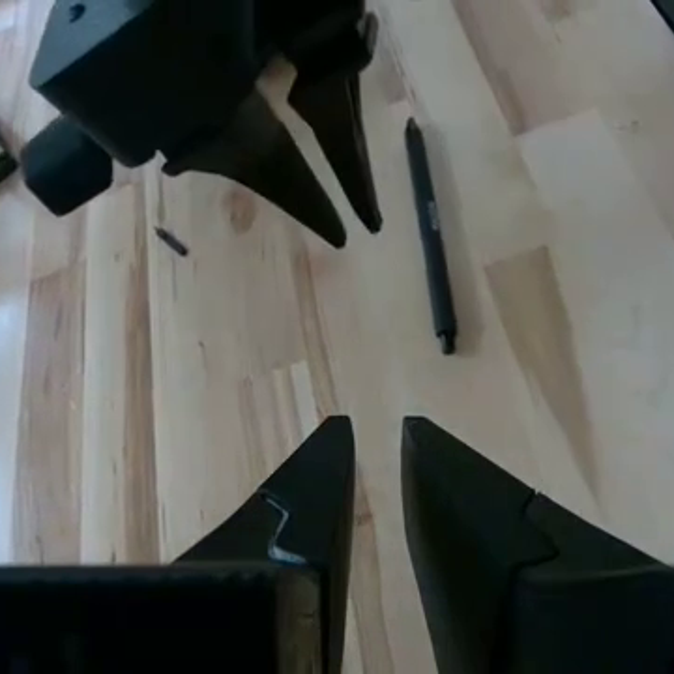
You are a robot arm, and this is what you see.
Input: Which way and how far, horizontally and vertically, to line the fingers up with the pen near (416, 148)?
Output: Right 35 mm; up 42 mm.
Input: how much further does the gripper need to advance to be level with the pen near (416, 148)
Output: 248 mm.
